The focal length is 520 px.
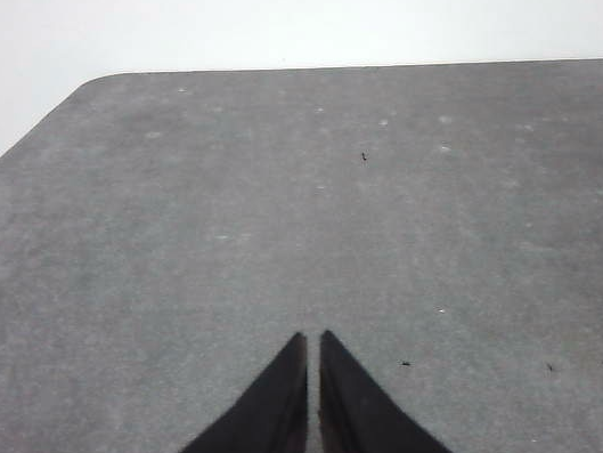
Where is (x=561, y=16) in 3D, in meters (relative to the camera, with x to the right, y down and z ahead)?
(0.340, -0.275, 0.670)

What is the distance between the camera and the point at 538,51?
69.6 centimetres

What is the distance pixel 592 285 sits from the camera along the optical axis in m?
0.313

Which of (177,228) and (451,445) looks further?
(177,228)

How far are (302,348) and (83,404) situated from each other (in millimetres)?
189

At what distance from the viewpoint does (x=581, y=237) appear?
1.163ft

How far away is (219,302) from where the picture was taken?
315 mm

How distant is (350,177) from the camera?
0.442 meters

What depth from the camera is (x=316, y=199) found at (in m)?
0.413

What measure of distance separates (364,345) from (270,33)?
1.688 feet

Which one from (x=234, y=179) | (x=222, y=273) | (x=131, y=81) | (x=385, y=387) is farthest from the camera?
(x=131, y=81)

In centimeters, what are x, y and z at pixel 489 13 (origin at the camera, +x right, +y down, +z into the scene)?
(24.4, -27.7, 66.7)

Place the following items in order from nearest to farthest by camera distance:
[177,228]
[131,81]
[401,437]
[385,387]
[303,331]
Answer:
[401,437], [385,387], [303,331], [177,228], [131,81]

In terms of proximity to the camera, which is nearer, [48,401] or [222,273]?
[48,401]

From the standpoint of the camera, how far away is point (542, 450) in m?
0.225

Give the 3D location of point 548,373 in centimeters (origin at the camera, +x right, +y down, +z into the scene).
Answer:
(12.4, 7.4, 25.9)

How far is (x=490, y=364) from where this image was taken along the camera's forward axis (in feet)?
0.873

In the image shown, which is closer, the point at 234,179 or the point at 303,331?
the point at 303,331

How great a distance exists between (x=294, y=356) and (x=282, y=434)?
0.026 metres

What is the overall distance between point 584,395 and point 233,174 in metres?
0.312

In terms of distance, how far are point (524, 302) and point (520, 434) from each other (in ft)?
0.301

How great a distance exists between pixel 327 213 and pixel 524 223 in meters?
0.144

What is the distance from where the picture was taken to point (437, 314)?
0.298 metres
